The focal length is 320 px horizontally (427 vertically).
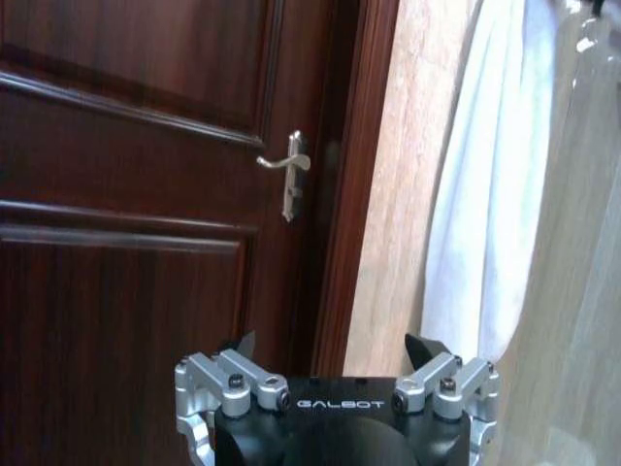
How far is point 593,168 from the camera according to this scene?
2.524 ft

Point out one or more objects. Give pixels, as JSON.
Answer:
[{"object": "towel", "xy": [495, 194]}]

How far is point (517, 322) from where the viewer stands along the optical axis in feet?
2.804

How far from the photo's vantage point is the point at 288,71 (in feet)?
2.136

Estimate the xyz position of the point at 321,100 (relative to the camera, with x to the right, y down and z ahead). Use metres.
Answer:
(0.017, -0.224, 0.694)

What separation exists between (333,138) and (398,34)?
211 millimetres

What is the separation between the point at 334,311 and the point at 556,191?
0.646 meters

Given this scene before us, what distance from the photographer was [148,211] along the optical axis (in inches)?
22.43

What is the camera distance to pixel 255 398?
14.9 centimetres

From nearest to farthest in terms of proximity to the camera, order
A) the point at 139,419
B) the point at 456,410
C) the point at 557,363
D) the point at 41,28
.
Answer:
the point at 456,410 < the point at 41,28 < the point at 139,419 < the point at 557,363

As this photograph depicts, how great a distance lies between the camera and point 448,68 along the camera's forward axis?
2.446 feet

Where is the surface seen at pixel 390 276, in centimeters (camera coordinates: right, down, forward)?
(18.3, 7.1, 75.9)

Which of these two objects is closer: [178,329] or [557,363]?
[178,329]

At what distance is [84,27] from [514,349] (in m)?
1.105

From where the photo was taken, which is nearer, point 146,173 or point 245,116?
point 146,173

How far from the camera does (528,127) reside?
85.5 centimetres

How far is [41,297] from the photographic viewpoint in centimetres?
51.6

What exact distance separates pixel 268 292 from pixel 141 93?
38.4 cm
